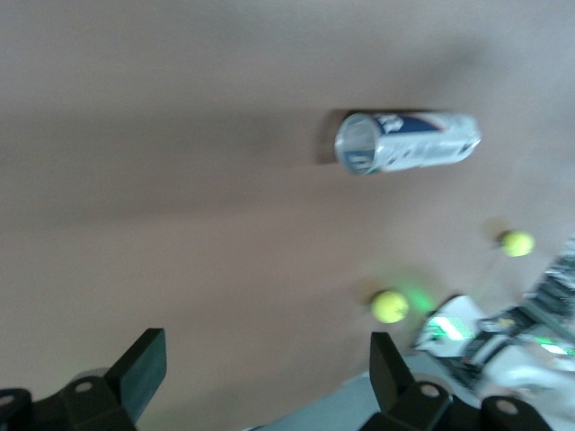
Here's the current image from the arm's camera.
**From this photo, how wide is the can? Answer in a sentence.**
The can is approximately 71 millimetres in width.

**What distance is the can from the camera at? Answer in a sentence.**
The can appears at a camera distance of 417 millimetres.

